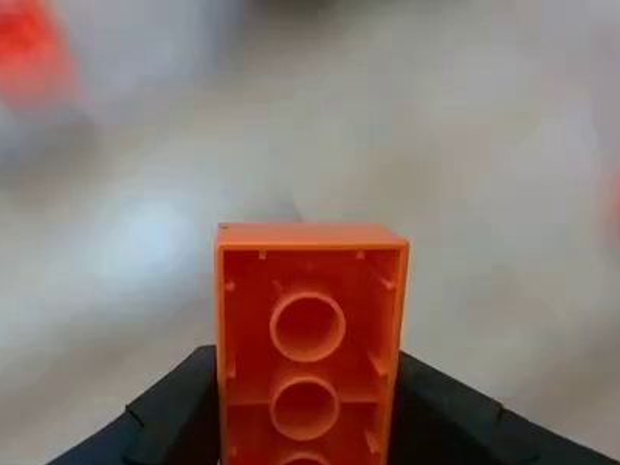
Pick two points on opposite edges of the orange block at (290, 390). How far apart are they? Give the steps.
Physical size: about 3.0 cm
Opposite edges: (220, 390), (392, 390)
Size in pixels = 392 - 220 = 172 px
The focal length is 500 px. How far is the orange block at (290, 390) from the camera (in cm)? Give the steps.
Distance = focal length * physical size / size in pixels = 500 * 3.0 / 172 = 8.7 cm
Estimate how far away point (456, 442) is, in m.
0.069
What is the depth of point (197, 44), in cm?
21.8
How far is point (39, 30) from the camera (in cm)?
18.3
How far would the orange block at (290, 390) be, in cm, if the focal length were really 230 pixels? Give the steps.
Distance = focal length * physical size / size in pixels = 230 * 3.0 / 172 = 4.0 cm
